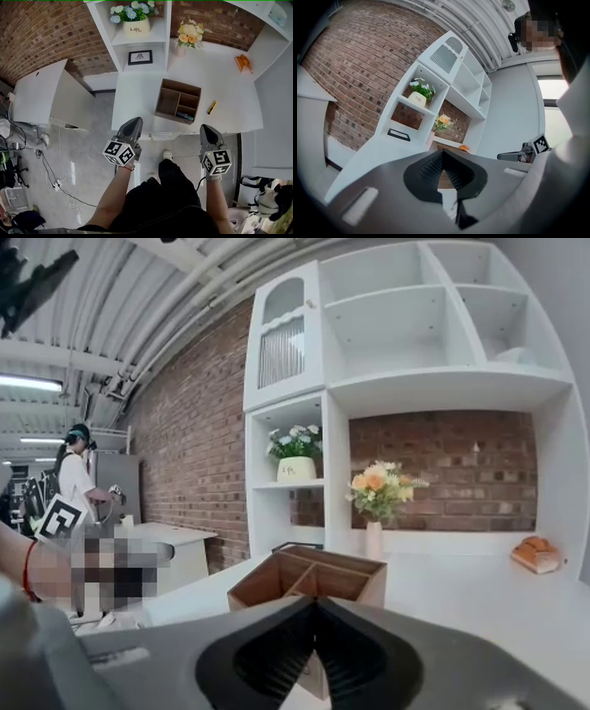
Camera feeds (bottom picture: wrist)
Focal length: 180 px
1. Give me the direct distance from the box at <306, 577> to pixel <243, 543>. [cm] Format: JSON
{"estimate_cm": 90.5}
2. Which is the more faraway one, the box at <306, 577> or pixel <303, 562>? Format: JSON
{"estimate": "pixel <303, 562>"}
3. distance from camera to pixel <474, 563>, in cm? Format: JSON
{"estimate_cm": 34.9}
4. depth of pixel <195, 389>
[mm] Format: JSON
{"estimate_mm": 1414}
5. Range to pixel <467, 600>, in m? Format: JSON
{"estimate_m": 0.219}
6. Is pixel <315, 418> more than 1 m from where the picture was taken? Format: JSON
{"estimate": false}
